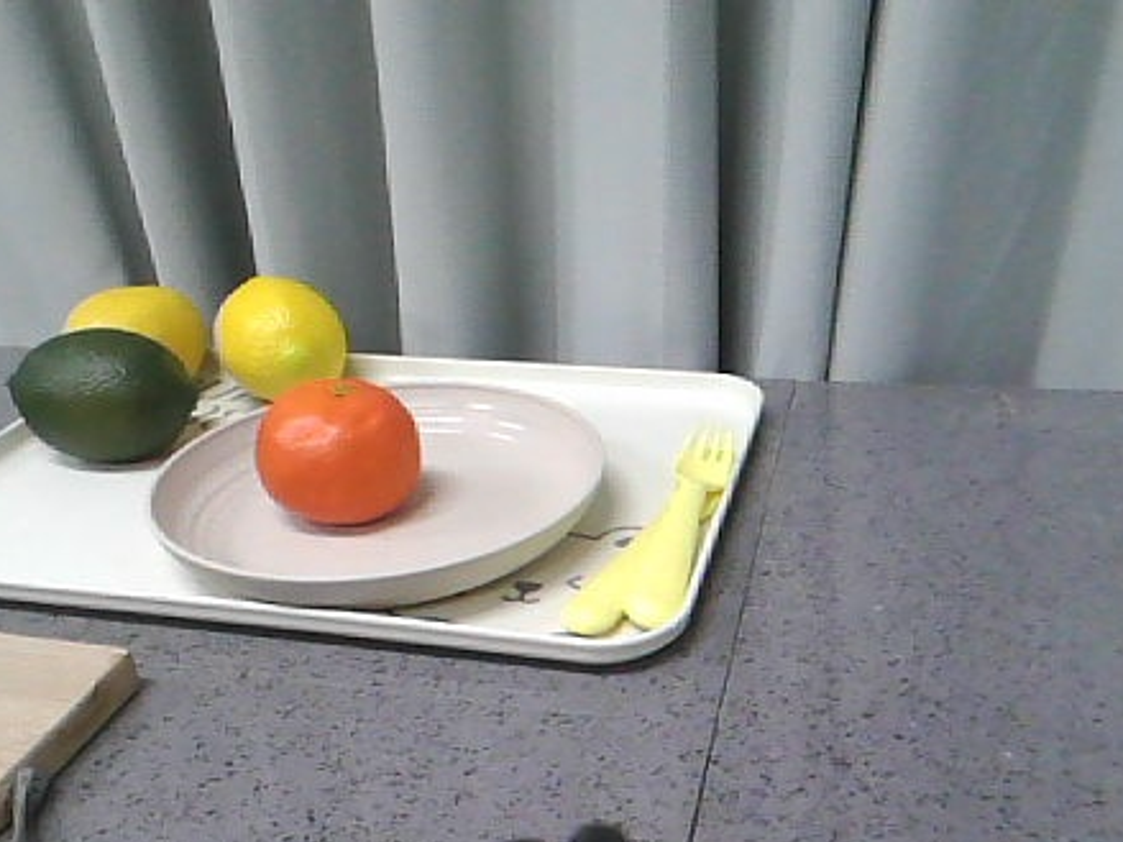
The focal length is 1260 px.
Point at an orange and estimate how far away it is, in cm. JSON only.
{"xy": [336, 454], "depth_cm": 52.2}
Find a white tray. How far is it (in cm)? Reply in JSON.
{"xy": [11, 523], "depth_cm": 58.2}
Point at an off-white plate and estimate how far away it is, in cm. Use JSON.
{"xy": [512, 459], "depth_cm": 59.9}
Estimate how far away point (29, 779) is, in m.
0.404
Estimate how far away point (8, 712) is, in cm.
42.7
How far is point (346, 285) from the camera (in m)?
0.771
